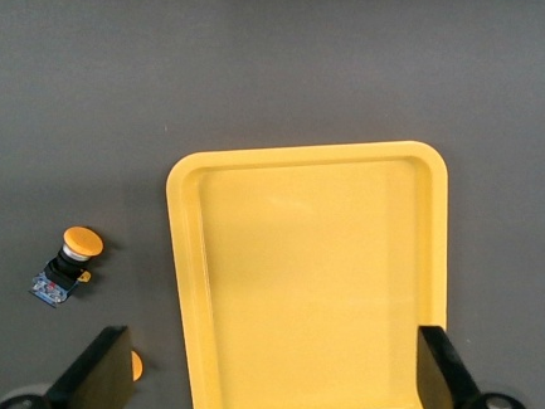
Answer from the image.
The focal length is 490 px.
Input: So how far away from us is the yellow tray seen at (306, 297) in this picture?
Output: 515 millimeters
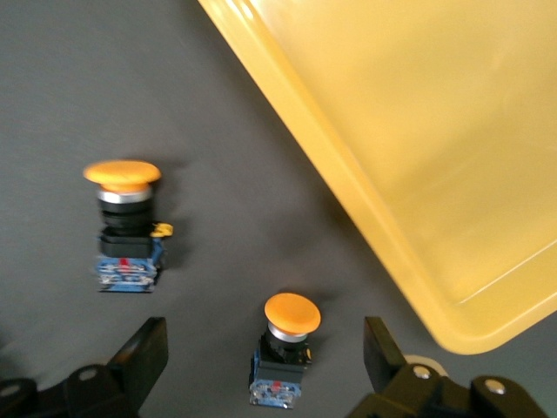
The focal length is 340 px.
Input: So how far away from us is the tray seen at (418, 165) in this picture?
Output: 225 millimeters
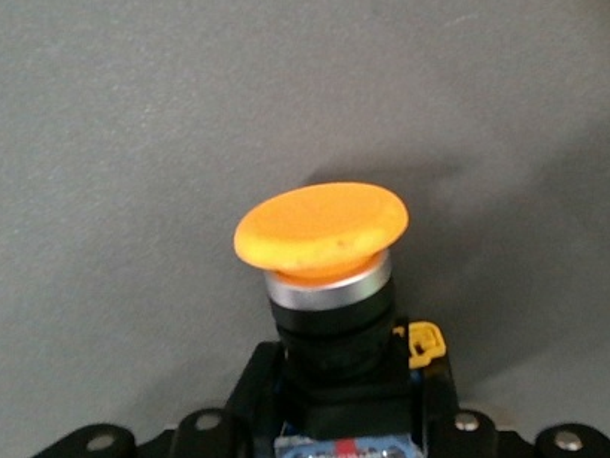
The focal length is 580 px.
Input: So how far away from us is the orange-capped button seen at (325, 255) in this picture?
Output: 122 millimeters
